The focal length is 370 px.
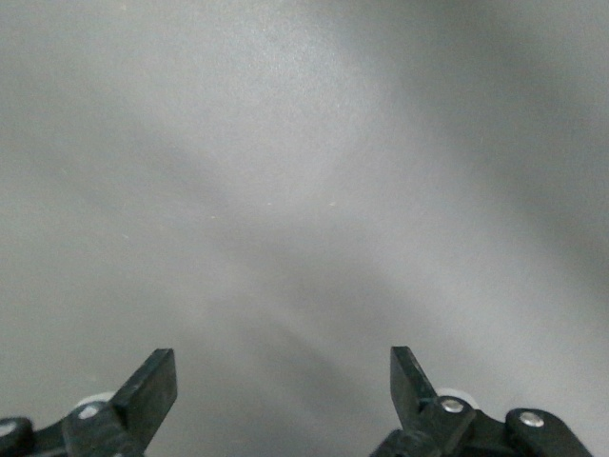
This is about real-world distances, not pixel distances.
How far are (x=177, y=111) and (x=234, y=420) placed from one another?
290 millimetres

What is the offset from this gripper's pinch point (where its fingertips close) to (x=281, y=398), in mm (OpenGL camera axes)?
(-15, -96, -186)

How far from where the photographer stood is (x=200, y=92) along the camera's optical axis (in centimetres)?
30.3

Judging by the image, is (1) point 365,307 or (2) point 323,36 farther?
(1) point 365,307

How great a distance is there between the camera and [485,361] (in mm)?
338

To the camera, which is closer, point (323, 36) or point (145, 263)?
point (323, 36)

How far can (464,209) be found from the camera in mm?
313

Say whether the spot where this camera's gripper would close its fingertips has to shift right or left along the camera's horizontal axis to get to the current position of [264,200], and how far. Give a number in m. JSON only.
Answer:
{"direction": "left", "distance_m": 0.027}

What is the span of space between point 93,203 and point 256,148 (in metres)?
0.153

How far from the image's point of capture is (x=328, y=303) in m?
0.332

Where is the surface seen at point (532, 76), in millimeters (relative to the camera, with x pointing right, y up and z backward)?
(179, 124, -291)

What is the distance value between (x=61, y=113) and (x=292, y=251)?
0.750 ft

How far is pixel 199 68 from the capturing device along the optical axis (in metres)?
0.299

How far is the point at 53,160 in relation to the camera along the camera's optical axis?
31.7cm

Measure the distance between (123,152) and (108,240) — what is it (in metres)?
0.079

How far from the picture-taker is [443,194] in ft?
1.021

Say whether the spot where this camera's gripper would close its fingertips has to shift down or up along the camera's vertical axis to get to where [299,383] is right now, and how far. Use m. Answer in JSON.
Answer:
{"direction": "down", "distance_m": 0.080}

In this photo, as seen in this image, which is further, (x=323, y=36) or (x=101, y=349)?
(x=101, y=349)

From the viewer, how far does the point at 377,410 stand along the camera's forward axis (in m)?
0.349

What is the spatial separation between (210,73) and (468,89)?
209 millimetres

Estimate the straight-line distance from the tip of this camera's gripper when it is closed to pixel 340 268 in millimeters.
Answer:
169

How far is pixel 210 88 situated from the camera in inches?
11.87

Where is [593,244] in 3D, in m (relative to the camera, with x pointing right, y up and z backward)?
(0.245, -0.010, -0.314)

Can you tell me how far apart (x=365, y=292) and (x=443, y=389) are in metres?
0.121

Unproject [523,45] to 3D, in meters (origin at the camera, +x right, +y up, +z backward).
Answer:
(0.170, 0.147, -0.288)
